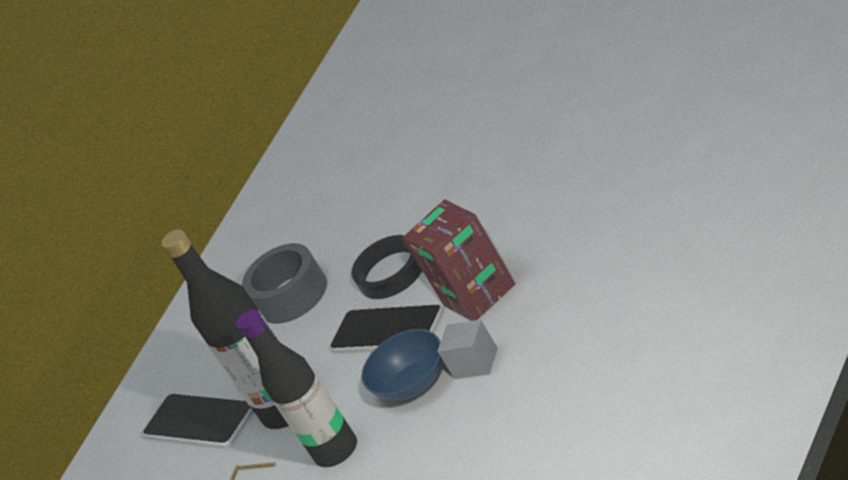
1. Tell me how far into the scene the phone seen at (x=198, y=420) sits, measured from the camera. I need it in m. Digits only.
3.24
2. Say the depth of pixel (x=374, y=366). I need it in m. Digits only.
3.13
3. How far does the camera sit from the bottle seen at (x=299, y=395) in m? Digits only.
3.00
4. Give the depth of pixel (x=342, y=420) relative to the camera. I need it in m. Digits only.
3.05
5. Compute the depth of pixel (x=120, y=79) in camera coordinates. I need it in m. Digits only.
5.41
